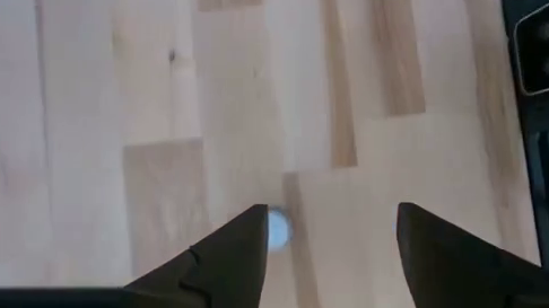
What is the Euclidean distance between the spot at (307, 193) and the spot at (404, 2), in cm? 12.4 centimeters
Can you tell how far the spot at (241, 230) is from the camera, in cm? 8.6 centimeters
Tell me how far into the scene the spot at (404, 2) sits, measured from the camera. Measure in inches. 8.2 inches
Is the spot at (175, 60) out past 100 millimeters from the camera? yep
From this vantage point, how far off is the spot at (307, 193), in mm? 204 millimeters
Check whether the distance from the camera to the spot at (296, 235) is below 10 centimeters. nope
